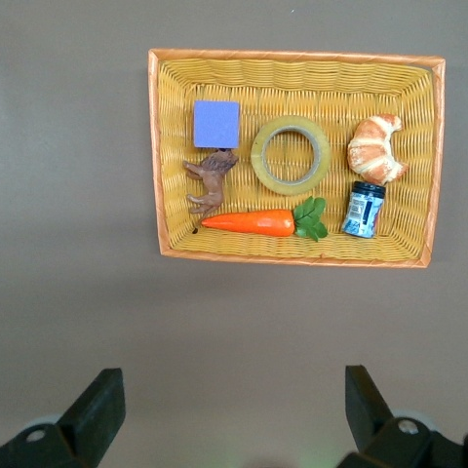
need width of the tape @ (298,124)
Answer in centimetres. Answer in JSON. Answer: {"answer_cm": 11.3}
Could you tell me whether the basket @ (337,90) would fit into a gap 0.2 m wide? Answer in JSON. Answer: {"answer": false}
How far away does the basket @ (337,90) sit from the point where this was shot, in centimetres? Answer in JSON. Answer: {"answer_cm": 55.3}
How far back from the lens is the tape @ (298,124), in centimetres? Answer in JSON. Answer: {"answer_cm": 53.8}
